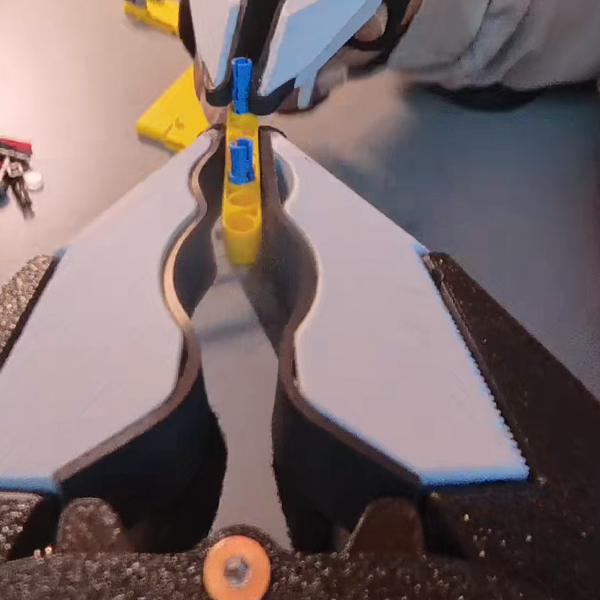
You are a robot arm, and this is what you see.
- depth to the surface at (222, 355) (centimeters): 23.5
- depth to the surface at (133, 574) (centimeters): 5.6
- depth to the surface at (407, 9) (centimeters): 21.4
